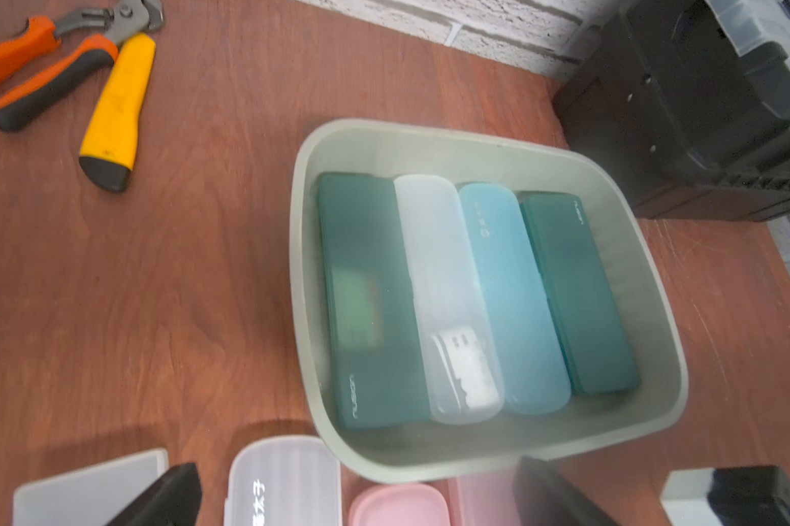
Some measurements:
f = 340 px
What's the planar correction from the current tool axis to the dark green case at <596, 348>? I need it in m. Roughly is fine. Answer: 0.22 right and 0.11 down
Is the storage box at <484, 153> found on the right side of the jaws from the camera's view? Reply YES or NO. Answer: YES
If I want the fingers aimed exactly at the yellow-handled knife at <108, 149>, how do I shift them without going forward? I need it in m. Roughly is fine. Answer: 0.20 left and 0.05 up
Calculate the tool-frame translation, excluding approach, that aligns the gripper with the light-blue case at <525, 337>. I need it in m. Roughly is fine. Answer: 0.15 right and 0.10 down
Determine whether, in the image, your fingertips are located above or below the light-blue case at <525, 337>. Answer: below
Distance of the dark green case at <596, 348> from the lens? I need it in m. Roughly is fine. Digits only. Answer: 0.32
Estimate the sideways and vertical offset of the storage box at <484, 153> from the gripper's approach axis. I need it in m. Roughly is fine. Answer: 0.12 right and 0.04 up
